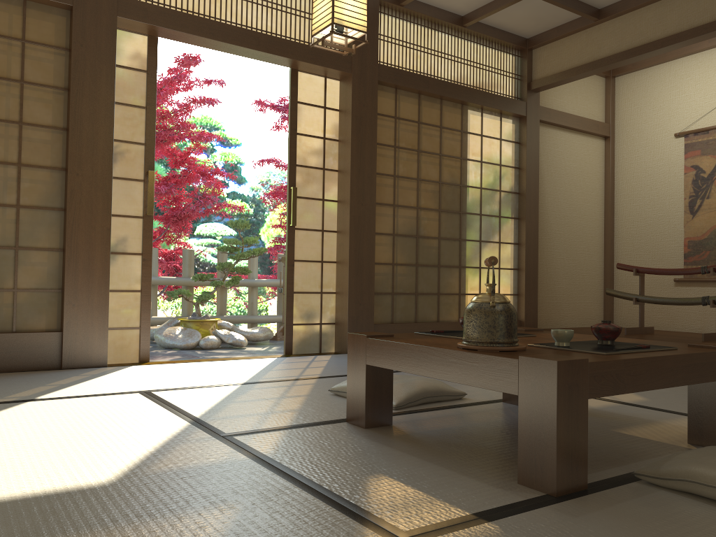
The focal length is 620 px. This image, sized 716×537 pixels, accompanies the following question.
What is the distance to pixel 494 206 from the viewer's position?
594cm

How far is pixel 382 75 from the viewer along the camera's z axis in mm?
5110

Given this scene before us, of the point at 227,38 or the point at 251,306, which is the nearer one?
the point at 227,38

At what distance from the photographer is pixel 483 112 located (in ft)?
19.3

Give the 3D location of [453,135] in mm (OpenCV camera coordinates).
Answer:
(871, -1215, 5658)

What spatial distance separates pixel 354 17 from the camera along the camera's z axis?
321 cm

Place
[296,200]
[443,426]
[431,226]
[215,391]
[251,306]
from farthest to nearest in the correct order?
[251,306] > [431,226] > [296,200] > [215,391] > [443,426]

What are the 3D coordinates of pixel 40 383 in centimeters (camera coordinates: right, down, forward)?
(-164, 59, 320)

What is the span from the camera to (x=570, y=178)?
655cm

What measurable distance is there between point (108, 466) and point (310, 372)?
204 centimetres

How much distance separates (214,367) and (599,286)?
460 centimetres

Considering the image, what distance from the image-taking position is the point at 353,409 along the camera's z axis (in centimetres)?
238

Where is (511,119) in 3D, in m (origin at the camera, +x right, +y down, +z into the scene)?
(1.51, -1.47, 6.09)

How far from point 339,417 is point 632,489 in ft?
3.83

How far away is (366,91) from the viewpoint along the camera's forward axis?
16.4 feet

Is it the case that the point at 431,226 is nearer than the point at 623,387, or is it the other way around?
the point at 623,387

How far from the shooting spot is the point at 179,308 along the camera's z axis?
10.6 meters

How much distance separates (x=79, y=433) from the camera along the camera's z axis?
2167 millimetres

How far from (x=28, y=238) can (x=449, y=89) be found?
11.9 feet

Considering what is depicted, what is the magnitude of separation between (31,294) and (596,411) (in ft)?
10.5

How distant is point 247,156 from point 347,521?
1026cm

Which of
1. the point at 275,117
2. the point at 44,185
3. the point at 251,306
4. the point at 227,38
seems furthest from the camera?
the point at 275,117

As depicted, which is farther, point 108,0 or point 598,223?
point 598,223
